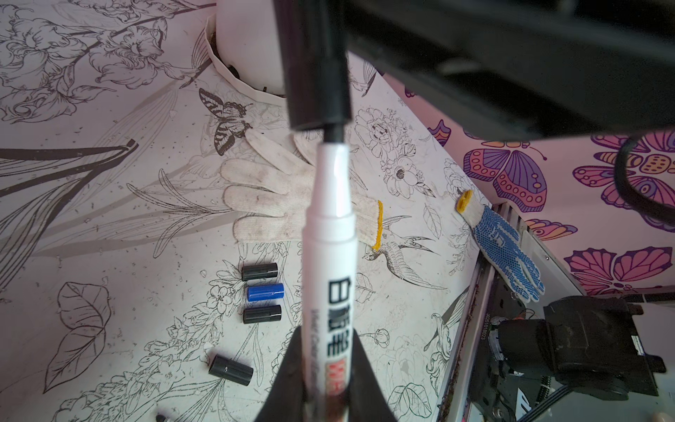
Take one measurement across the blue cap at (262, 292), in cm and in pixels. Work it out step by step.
Actual size ≈ 3.4 cm
Opposite edges: (247, 294), (283, 290)
Apparent size = √((283 − 247)² + (294 − 290)²) = 36 px
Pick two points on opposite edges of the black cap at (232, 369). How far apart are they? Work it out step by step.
Actual size ≈ 3.5 cm
Opposite edges: (211, 363), (251, 376)
Apparent size = √((251 − 211)² + (376 − 363)²) = 42 px
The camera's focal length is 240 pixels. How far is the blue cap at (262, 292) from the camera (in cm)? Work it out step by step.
Distance = focal length × actual size / apparent size = 240 × 3.4 / 36 = 22.7 cm
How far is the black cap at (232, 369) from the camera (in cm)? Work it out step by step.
Distance = focal length × actual size / apparent size = 240 × 3.5 / 42 = 20.0 cm
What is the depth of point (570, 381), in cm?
25.8
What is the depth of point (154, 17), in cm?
30.4
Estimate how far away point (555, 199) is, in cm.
47.8
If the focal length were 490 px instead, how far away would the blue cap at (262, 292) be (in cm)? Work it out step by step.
Distance = focal length × actual size / apparent size = 490 × 3.4 / 36 = 46.3 cm
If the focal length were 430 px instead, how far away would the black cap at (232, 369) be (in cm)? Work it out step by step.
Distance = focal length × actual size / apparent size = 430 × 3.5 / 42 = 35.8 cm
